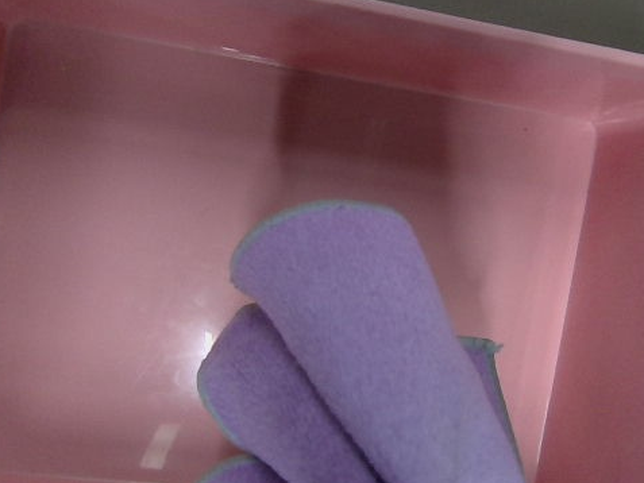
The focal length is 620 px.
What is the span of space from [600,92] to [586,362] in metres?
0.14

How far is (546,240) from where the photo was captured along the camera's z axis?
0.33 m

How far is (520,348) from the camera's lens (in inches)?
13.08

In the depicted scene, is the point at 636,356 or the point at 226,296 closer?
the point at 636,356

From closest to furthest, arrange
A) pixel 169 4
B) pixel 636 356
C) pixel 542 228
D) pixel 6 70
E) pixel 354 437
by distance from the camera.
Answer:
1. pixel 354 437
2. pixel 169 4
3. pixel 636 356
4. pixel 6 70
5. pixel 542 228

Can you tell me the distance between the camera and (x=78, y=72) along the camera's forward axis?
298 millimetres

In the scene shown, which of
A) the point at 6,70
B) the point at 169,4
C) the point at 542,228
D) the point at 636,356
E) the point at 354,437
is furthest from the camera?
the point at 542,228

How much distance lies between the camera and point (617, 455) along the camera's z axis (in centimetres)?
27.9

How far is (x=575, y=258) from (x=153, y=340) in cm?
22.3

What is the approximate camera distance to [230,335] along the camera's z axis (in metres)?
0.15

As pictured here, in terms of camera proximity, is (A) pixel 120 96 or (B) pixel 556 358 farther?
(B) pixel 556 358

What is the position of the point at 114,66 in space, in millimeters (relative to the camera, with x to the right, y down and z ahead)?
(-99, -83, 299)

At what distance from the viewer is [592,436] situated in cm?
30.0

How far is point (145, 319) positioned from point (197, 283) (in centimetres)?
3.1

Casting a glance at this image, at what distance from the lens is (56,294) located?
0.31m

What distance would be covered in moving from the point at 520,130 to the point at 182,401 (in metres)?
0.22

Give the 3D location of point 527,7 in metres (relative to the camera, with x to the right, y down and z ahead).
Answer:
(0.106, -0.122, 0.315)

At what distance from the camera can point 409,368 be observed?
12.7 cm

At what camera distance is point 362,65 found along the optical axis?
0.943 ft

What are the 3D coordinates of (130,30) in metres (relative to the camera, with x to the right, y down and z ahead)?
(-0.090, -0.099, 0.294)

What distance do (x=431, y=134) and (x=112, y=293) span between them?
0.18 meters

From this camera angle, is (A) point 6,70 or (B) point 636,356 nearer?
(B) point 636,356
